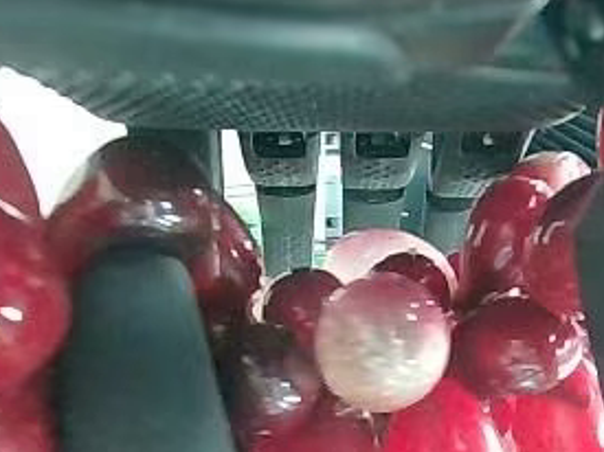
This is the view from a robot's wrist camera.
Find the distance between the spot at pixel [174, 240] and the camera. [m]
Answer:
0.083 meters
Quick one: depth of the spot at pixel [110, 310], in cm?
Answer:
7.5 centimeters
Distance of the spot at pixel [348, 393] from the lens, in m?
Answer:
0.077 meters
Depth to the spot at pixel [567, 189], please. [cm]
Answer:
8.2 centimeters
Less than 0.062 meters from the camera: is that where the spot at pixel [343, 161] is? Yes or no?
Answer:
No
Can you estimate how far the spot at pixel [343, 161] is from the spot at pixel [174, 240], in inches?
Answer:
2.9 inches
